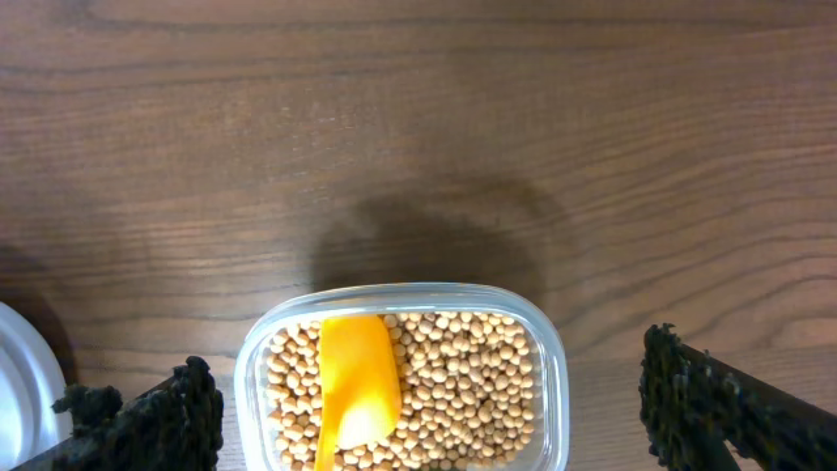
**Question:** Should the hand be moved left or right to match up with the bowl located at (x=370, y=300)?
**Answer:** left

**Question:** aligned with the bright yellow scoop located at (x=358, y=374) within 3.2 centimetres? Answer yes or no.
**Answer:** no

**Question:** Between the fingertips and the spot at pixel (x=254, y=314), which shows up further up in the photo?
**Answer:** the spot at pixel (x=254, y=314)

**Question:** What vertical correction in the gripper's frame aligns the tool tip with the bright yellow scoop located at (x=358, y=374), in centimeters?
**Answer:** down: 6.9 centimetres

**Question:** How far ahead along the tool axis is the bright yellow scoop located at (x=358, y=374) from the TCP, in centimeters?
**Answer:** 7.8 centimetres

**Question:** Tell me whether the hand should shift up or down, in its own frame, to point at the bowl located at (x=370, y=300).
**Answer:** down

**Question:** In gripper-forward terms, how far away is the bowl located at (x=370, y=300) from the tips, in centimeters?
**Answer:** 9.8 centimetres

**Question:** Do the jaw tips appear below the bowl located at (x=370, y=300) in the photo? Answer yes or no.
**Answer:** yes

